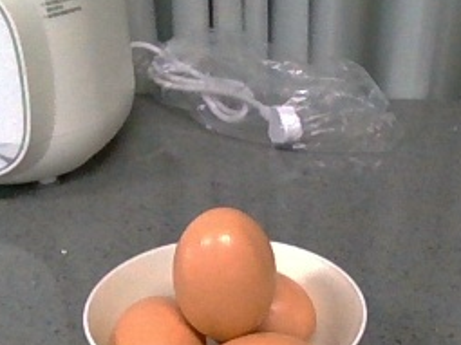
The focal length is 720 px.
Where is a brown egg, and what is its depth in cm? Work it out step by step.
Position in the image: (225, 262)
Edges: (225, 208), (225, 340)
Span in pixels = 340 − 208 = 132 px
Actual span ≈ 5.3 cm
Distance from the camera = focal length × actual span / span in pixels = 720 × 5.3 / 132 = 28.9 cm
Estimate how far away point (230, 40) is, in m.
0.663
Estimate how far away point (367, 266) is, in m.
0.426
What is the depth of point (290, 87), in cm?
58.5
